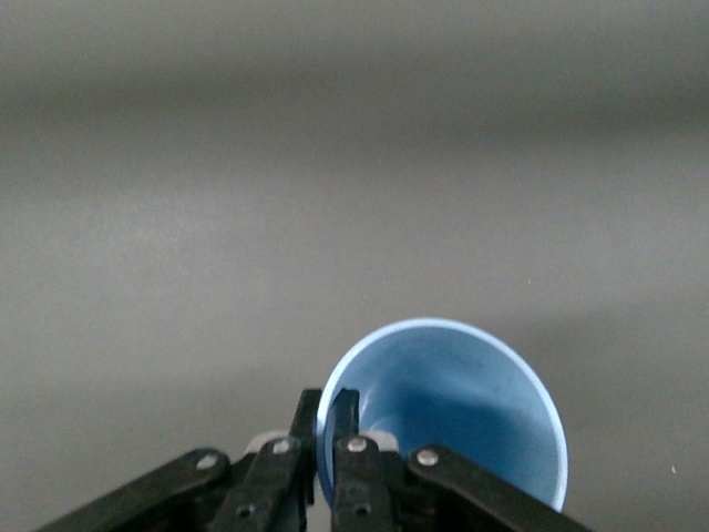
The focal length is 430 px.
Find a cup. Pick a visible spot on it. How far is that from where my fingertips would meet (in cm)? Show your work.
Where the fingertips would meet: pixel (331, 433), depth ≈ 16.4 cm
Cup: pixel (437, 381), depth ≈ 18.5 cm
Ahead = object depth − fingertip depth = 18.5 − 16.4 = 2.1 cm
Right of the fingertips ≈ 4.4 cm
Down from the fingertips ≈ -1.4 cm
Straight-line distance = √(ahead² + right² + down²) = √(2.1² + 4.4² + (-1.4)²) = 5.1 cm
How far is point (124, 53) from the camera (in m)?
0.379
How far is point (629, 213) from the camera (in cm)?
37.5
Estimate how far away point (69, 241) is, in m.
0.379
